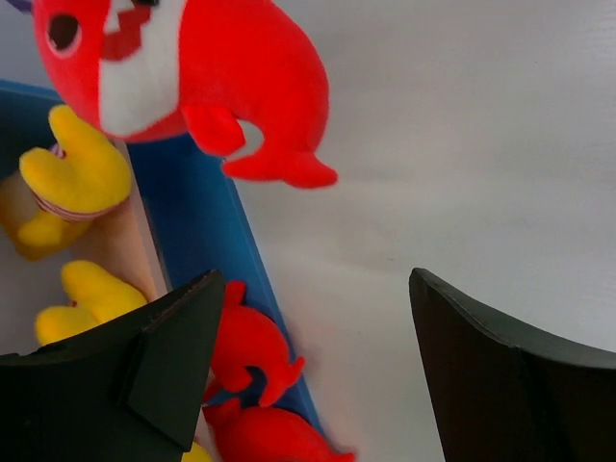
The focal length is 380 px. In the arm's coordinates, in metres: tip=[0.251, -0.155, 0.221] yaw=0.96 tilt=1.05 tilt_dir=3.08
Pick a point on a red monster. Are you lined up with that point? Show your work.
Red monster: pixel (248, 341)
Going straight down, the gripper lands at: (489, 248)
Offset right in the image ≈ -0.227 m
Offset up in the image ≈ -0.109 m
Image right, in the arm's axes = (cos(yaw), sin(yaw)) = (cos(0.96), sin(0.96)) = (0.574, 0.819)
Image up, in the arm's axes = (-sin(yaw), cos(yaw)) = (-0.819, 0.574)
Move = offset right × image right + offset up × image up = -0.227 × (0.574, 0.819) + (-0.109) × (-0.819, 0.574) = (-0.041, -0.248) m
Goal = tip + move = (0.251, -0.155) + (-0.041, -0.248) = (0.210, -0.403) m
Length of the move = √((-0.041)² + (-0.248)²) = 0.251 m
Lined up (within 0.02 m)? 0.251 ≥ 0.02, so no
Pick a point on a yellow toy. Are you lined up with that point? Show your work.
Yellow toy: pixel (80, 178)
Going straight down, the gripper lands at: (489, 248)
Offset right in the image ≈ -0.272 m
Offset up in the image ≈ 0.060 m
Image right, in the arm's axes = (cos(yaw), sin(yaw)) = (cos(0.96), sin(0.96)) = (0.574, 0.819)
Image up, in the arm's axes = (-sin(yaw), cos(yaw)) = (-0.819, 0.574)
Move = offset right × image right + offset up × image up = -0.272 × (0.574, 0.819) + 0.060 × (-0.819, 0.574) = (-0.205, -0.188) m
Goal = tip + move = (0.251, -0.155) + (-0.205, -0.188) = (0.046, -0.343) m
Length of the move = √((-0.205)² + (-0.188)²) = 0.278 m
Lined up (within 0.02 m)? 0.278 ≥ 0.02, so no
